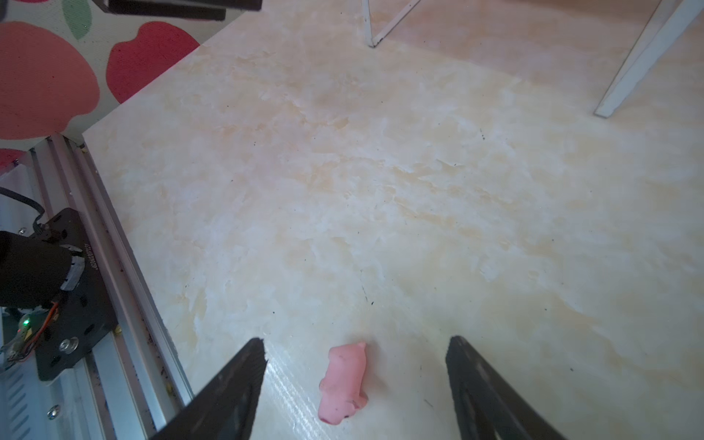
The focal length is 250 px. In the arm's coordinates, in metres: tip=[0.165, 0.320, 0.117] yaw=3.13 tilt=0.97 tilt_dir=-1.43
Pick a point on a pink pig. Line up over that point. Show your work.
Pink pig: at (341, 384)
Where the gripper would land: (385, 347)
Error right in the picture ≈ -0.029 m
Error up in the picture ≈ -0.020 m
Picture right, in the arm's axes = (cos(yaw), sin(yaw)) = (cos(3.13), sin(3.13)) = (-1.000, 0.012)
Picture up, in the arm's axes = (-sin(yaw), cos(yaw)) = (-0.012, -1.000)
Move = error right · picture right + error up · picture up = -0.029 · (-1.000, 0.012) + (-0.020) · (-0.012, -1.000) = (0.029, 0.020) m
Goal = tip + move = (0.165, 0.320) + (0.029, 0.020) = (0.194, 0.340) m
Length of the move = √(0.029² + 0.020²) = 0.035 m
Lined up before moving (within 0.02 m)? 0.035 ≥ 0.02, so no
